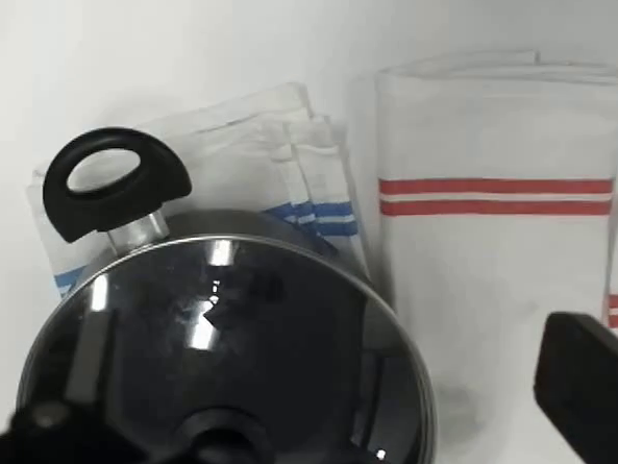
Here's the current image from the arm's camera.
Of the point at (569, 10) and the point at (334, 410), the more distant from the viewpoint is the point at (569, 10).
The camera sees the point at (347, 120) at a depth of 53.0 cm.
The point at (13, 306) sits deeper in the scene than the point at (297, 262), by 11.4 cm.
